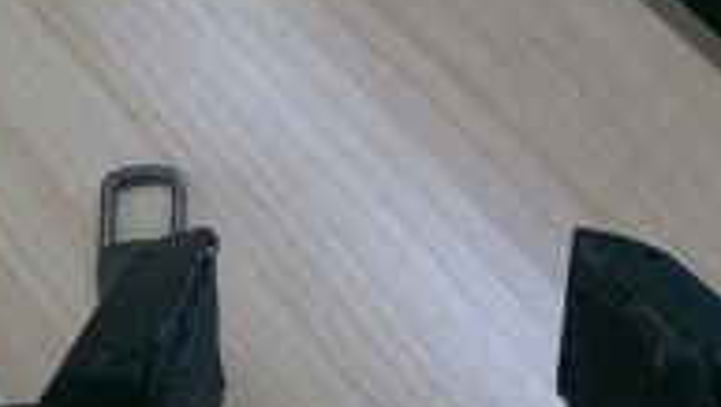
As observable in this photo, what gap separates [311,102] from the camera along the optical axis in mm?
222

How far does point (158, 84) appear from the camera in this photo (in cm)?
22.3

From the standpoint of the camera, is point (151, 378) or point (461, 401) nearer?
point (151, 378)

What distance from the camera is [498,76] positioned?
22.7 centimetres

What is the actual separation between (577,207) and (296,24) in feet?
0.302

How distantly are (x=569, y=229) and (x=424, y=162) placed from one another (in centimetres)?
4.1

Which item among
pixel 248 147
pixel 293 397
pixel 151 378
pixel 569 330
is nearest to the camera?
pixel 151 378

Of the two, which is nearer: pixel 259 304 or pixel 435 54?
pixel 259 304

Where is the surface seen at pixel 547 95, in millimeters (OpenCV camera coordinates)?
(51, -29, 225)

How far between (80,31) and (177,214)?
6.5cm

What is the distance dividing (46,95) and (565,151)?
142 millimetres

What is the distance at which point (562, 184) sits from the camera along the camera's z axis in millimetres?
216

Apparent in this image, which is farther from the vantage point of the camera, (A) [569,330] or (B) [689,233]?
(B) [689,233]

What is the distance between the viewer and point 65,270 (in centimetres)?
20.2

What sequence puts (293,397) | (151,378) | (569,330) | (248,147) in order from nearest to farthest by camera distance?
(151,378) → (569,330) → (293,397) → (248,147)

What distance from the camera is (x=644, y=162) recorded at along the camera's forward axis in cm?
21.9

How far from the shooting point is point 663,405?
0.077 m

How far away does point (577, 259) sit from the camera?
0.316 feet

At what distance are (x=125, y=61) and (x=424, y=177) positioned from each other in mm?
89

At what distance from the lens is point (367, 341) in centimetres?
19.8

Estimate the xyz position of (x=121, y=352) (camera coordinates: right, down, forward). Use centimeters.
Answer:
(-2.2, 1.4, 7.3)

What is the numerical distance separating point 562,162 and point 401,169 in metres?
0.043

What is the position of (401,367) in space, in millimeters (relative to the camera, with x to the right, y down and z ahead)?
(10, 40, 196)
